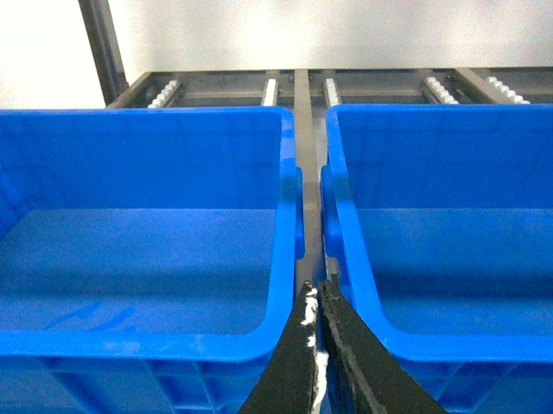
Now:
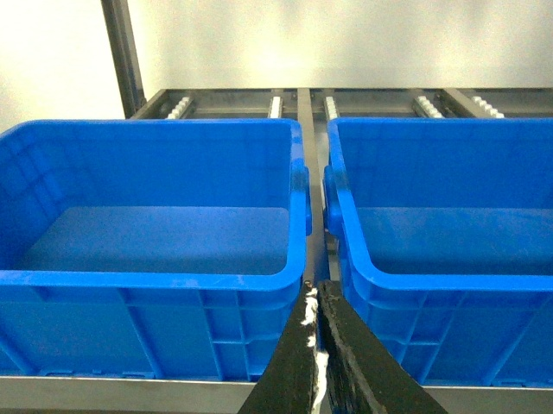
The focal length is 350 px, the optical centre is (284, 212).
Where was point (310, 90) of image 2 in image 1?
[309, 72]
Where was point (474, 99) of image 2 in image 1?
[489, 80]
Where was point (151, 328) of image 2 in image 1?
[92, 392]
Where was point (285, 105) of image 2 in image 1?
[281, 88]
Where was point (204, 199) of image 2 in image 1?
[184, 201]
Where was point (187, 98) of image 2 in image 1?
[175, 82]
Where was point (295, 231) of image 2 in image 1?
[280, 262]
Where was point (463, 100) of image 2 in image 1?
[477, 81]
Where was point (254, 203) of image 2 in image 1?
[242, 204]
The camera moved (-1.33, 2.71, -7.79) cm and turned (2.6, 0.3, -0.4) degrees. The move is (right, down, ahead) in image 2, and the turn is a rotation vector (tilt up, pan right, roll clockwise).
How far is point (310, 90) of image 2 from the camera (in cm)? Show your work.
Match in image 1: (309, 72)
Lens distortion: small
Corrected for the turn = (309, 72) rotated by (-2.6, -0.3, 0.4) degrees = (308, 90)
Parallax in x = 308 - 310 = -2 px, too small to triangulate
Depth by eye ≈ 109.5 cm
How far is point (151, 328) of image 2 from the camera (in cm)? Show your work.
Match in image 1: (92, 392)
Lens distortion: small
Corrected for the turn = (92, 392) rotated by (-2.6, -0.3, 0.4) degrees = (83, 412)
Parallax in y = 412 - 328 = 84 px
Pixels from centre = 412 - 212 = 200 px
Depth = (focal length · move down - pixels from centre · move ahead) / parallax = (350 · 2.71 - 200 · (-7.79)) / 84 = (948.5 - (-1558)) / 84 = 2506.5 / 84 = 29.8 cm
